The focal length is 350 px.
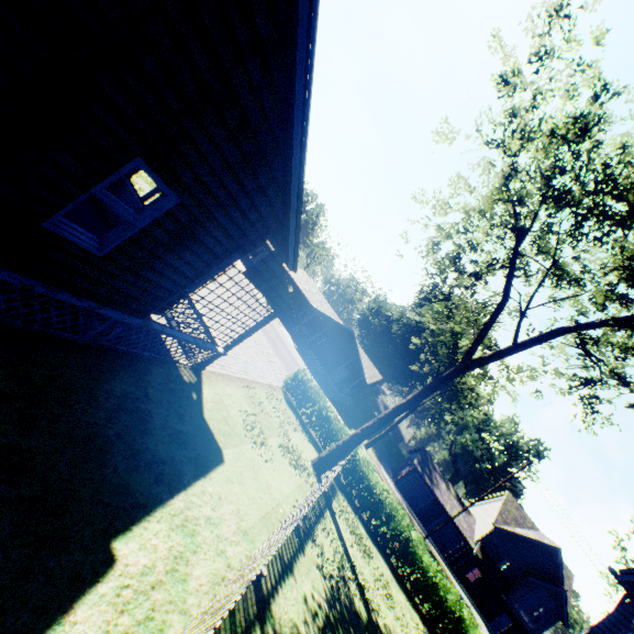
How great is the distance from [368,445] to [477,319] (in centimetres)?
2682

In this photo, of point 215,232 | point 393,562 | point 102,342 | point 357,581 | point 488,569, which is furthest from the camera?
point 488,569

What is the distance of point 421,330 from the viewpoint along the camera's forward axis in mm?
59252

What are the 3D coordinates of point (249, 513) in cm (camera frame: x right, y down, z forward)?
(-169, 499, 891)

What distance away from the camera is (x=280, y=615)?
24.2ft

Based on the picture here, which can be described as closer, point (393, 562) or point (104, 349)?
point (104, 349)

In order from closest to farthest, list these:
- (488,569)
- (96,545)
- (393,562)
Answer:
(96,545), (393,562), (488,569)

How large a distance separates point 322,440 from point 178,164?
57.4 feet

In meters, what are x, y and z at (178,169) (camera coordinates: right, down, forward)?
(-2.06, -2.20, 5.34)

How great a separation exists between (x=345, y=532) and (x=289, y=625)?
7.80m

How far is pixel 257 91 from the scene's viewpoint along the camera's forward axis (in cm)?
505

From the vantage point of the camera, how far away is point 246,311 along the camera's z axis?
27089 millimetres

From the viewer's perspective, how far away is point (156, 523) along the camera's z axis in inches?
238

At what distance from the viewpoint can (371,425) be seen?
53.9 ft

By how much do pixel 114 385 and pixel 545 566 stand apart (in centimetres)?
4960

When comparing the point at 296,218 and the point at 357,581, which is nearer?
the point at 296,218

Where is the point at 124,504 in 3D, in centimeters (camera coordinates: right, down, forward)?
(-309, 303, 573)

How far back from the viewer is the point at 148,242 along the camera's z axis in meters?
6.16

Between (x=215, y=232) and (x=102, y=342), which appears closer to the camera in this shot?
(x=215, y=232)

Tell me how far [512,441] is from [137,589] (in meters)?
86.4

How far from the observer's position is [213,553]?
682 cm

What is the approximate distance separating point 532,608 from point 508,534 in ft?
31.5

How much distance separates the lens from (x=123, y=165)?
4.83m
